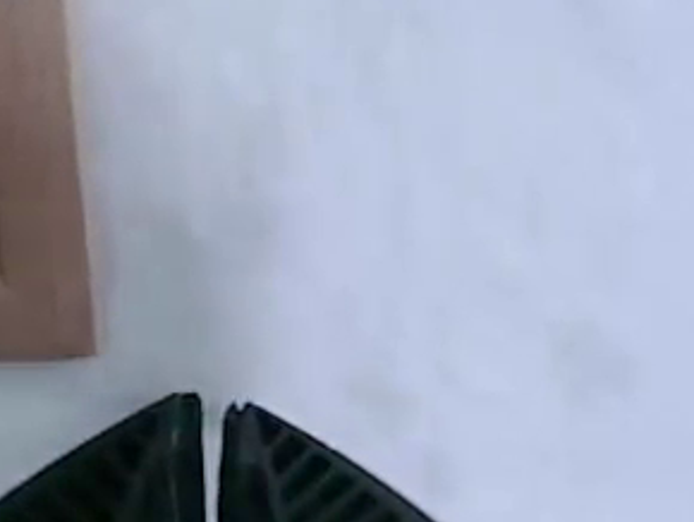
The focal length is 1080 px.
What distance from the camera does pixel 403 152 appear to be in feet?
0.400

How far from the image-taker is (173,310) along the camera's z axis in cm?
12.7

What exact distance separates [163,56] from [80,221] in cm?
2.0

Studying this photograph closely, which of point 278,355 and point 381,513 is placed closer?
point 381,513

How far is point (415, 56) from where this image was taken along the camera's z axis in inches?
4.65

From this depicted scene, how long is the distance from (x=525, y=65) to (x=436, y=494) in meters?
0.055

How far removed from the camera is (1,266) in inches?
4.65

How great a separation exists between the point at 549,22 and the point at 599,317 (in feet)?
0.117

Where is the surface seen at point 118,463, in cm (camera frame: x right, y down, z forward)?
(-2.4, 2.1, 11.2)

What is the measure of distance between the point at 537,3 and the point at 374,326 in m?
0.041

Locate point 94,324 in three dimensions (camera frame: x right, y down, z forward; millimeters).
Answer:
(-29, 7, 121)

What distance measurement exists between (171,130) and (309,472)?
1.59 inches

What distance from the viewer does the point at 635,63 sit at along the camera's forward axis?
0.395 feet

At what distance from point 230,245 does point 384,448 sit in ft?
0.108

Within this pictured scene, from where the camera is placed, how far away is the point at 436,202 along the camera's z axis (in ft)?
0.408

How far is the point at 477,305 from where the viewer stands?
129mm

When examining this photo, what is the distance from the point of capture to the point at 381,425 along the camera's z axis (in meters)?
0.134

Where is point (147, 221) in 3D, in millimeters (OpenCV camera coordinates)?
(-23, -5, 122)

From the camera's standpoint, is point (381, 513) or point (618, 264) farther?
point (618, 264)

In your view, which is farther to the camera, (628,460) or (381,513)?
(628,460)

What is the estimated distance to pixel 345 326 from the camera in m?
0.129
